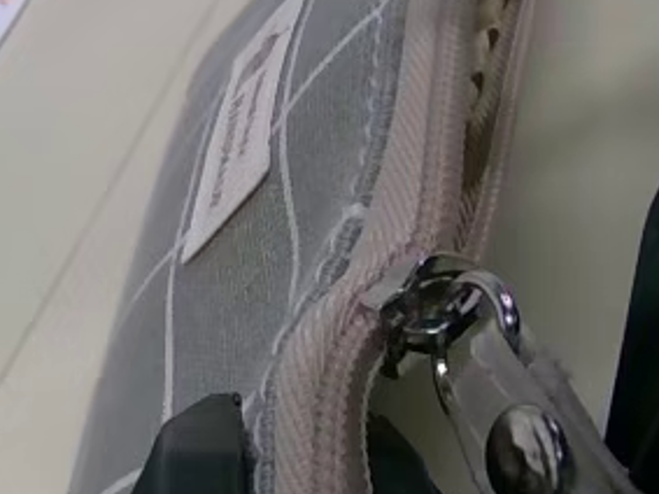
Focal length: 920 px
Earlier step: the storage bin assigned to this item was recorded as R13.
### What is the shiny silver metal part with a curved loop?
A zipper slider

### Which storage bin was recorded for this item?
The recorded storage bin was R13.

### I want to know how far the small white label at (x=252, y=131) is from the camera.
158mm

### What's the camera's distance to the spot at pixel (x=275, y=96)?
157mm

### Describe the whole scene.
A grey fabric pouch with white crossing lines, a pale printed label and a pinkish zipper is seen up close against a cream surface. A shiny metal slider with a pale pull tab sits on the zipper. Dark gripper fingers are at the bottom of the view, at the pouch's edge.

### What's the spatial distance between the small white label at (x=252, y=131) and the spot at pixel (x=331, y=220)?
57mm

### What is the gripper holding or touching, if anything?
The gripper's dark fingers are on either side of the edge of a grey fabric pouch.

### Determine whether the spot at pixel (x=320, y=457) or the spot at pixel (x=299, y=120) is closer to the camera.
The spot at pixel (x=320, y=457)

